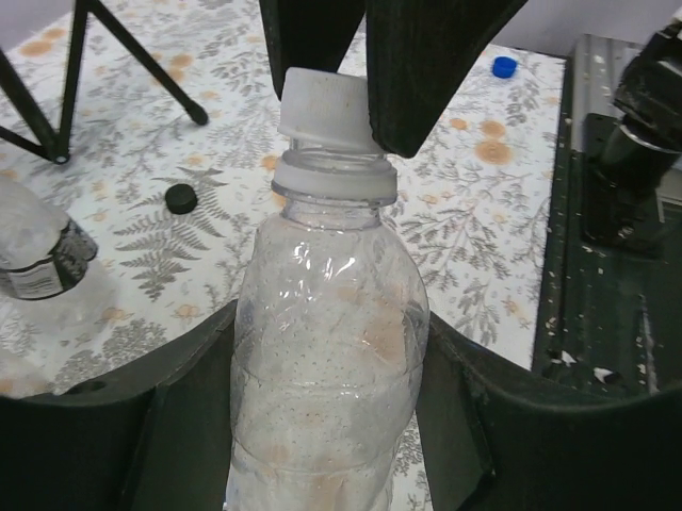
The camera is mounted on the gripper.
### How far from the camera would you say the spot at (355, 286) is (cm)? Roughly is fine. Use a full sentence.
The z-distance from the camera to the spot at (355, 286) is 10 cm.

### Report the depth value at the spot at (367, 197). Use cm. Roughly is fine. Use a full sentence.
From the lens, the spot at (367, 197) is about 10 cm away.

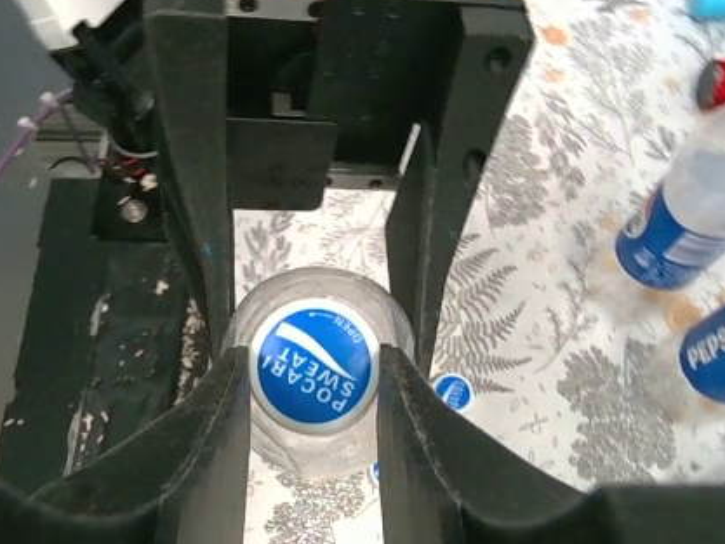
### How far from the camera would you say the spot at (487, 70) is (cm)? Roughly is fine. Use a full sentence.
The z-distance from the camera to the spot at (487, 70) is 20 cm.

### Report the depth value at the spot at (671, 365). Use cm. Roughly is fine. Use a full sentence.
From the lens, the spot at (671, 365) is about 44 cm away.

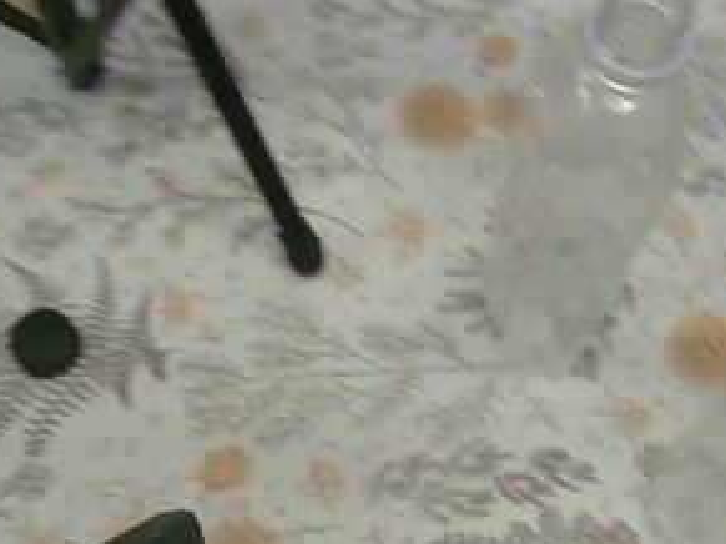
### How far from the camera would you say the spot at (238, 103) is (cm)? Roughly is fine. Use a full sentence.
The z-distance from the camera to the spot at (238, 103) is 41 cm.

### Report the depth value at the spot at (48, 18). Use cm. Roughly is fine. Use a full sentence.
From the lens, the spot at (48, 18) is about 47 cm away.

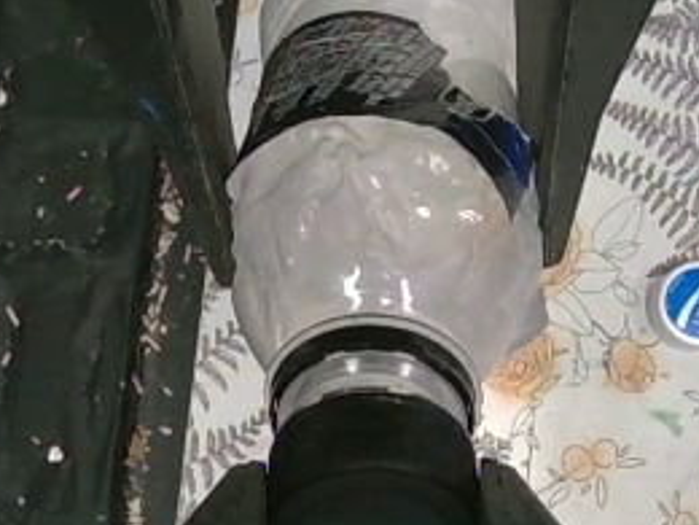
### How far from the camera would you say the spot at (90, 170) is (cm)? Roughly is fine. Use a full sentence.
The z-distance from the camera to the spot at (90, 170) is 40 cm.

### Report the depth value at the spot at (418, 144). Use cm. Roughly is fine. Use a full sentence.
From the lens, the spot at (418, 144) is about 17 cm away.

